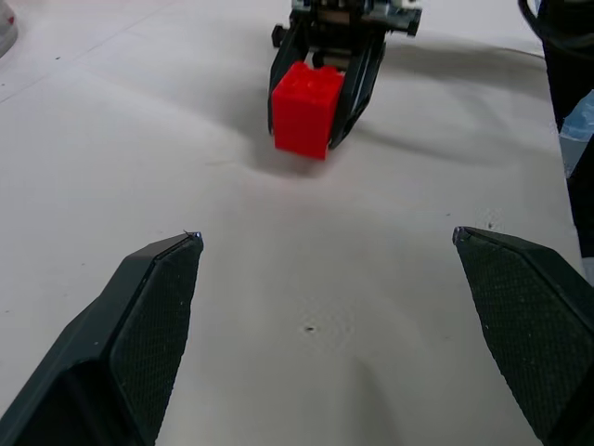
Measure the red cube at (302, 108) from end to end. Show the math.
Real size ≈ 4.6 cm
Edge pixels: (292, 153), (312, 68)
Apparent size = √((312 − 292)² + (153 − 68)²) = 87 px
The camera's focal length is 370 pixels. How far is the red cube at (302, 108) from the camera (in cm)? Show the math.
Depth = focal length × real size ÷ apparent size = 370 × 4.6 ÷ 87 = 19.6 cm
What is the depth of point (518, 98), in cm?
28.5
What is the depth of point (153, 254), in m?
0.078
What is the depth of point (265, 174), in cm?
22.3
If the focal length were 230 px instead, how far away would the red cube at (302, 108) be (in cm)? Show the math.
Depth = focal length × real size ÷ apparent size = 230 × 4.6 ÷ 87 = 12.2 cm
